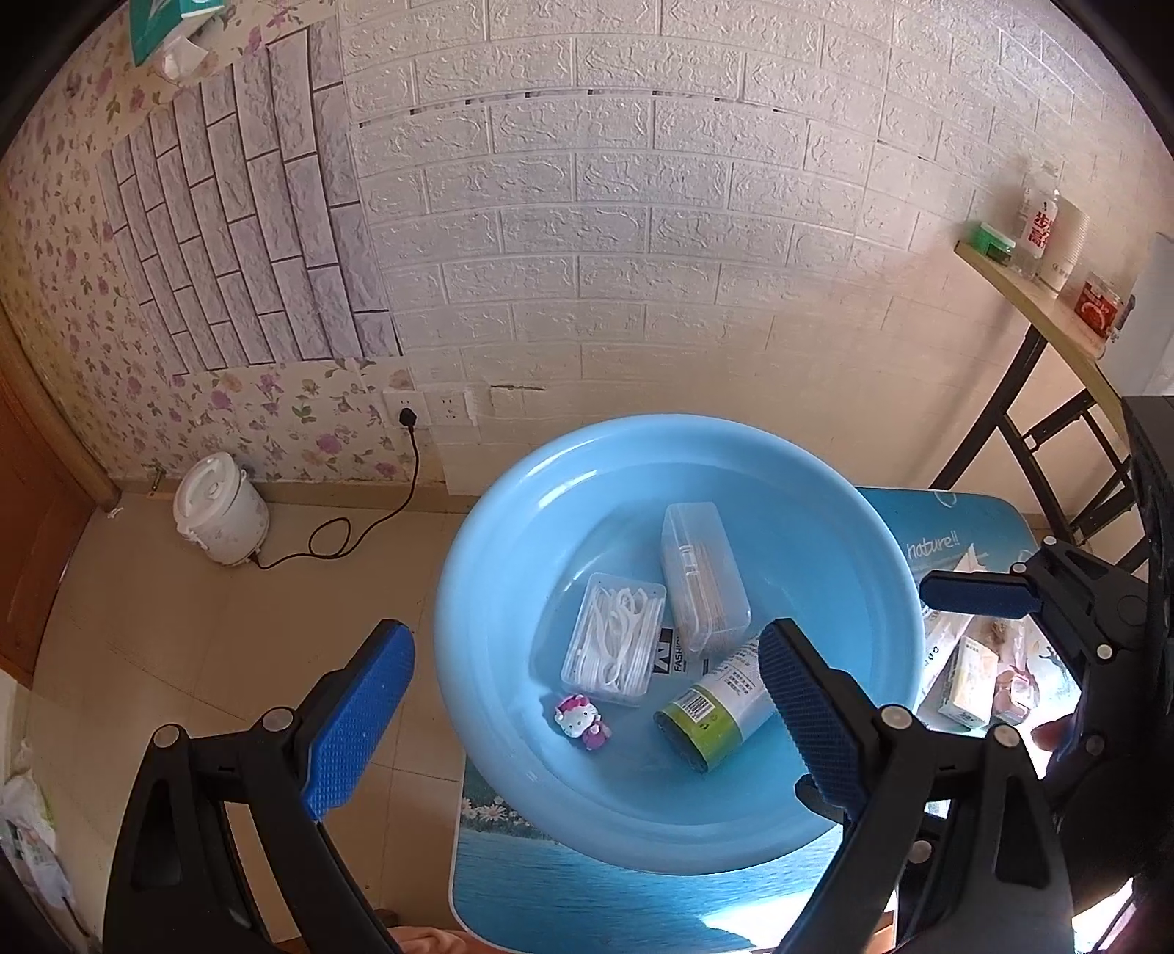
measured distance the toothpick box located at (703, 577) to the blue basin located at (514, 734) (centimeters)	13.4
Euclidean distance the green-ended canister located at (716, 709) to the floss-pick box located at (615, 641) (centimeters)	7.8
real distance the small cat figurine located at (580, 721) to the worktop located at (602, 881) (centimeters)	10.2
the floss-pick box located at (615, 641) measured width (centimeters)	5.2
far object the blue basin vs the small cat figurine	small cat figurine
